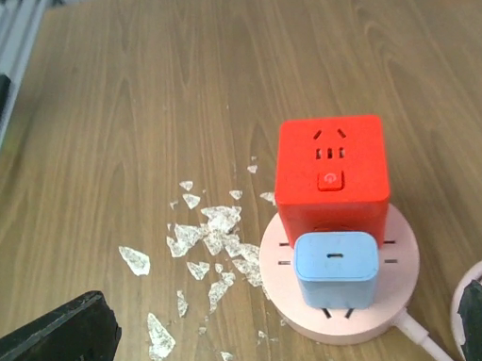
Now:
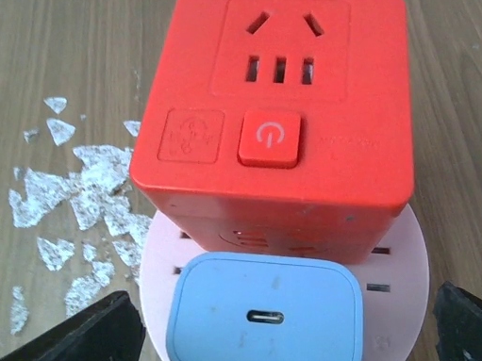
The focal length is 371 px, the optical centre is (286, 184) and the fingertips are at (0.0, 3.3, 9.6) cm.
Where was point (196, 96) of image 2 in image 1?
[296, 167]
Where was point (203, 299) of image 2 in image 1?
[307, 250]
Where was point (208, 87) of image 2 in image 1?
[301, 163]
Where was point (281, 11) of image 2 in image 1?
[327, 129]
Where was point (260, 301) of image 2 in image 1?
[332, 249]
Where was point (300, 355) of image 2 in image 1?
[351, 268]
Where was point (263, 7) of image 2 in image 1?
[319, 127]
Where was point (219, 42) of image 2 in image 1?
[302, 144]
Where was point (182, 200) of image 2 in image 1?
[296, 208]
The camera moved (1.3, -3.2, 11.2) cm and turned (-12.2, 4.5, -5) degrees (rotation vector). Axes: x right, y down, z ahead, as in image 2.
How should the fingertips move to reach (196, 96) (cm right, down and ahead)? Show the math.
In image 1: (296, 167)
Lens distortion: small
Corrected for the turn = (296, 167) rotated by (12.2, -4.5, 5) degrees = (272, 86)
Parallax in x = 272 - 196 = 76 px
Pixels from centre = 272 - 286 = -14 px
Depth = (focal length × move right - pixels from centre × move ahead) / parallax = (371 × 1.3 - (-14) × 11.2) / 76 = (482.3 - (-156.8)) / 76 = 639.1 / 76 = 8.4 cm
Right of the camera = (x - centre x) × depth / focal length = (196 - 286) × 8.4 / 371 = -2.0 cm
Down from the camera = (y - centre y) × depth / focal length = (96 - 184) × 8.4 / 371 = -2.0 cm
Offset = (right, down, depth) - fingertips = (-2.0, -2.0, 8.4) - (0.0, 3.3, 9.6) = (-2.0, -5.3, -1.2) cm
Between the fingers? no
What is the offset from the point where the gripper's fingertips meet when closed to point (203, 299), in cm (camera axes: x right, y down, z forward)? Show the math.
In image 1: (307, 250)
Lens distortion: small
Corrected for the turn = (307, 250) rotated by (12.2, -4.5, 5) degrees = (275, 171)
Parallax in y = 171 - 299 = -128 px
Pixels from centre = 171 - 184 = -13 px
Depth = (focal length × move down - pixels from centre × move ahead) / parallax = (371 × (-3.2) - (-13) × 11.2) / (-128) = (-1187.2 - (-145.6)) / (-128) = -1041.6 / (-128) = 8.1 cm
Right of the camera = (x - centre x) × depth / focal length = (203 - 286) × 8.1 / 371 = -1.8 cm
Down from the camera = (y - centre y) × depth / focal length = (299 - 184) × 8.1 / 371 = 2.5 cm
Offset = (right, down, depth) - fingertips = (-1.8, 2.5, 8.1) - (0.0, 3.3, 9.6) = (-1.8, -0.8, -1.5) cm
Between the fingers? maybe
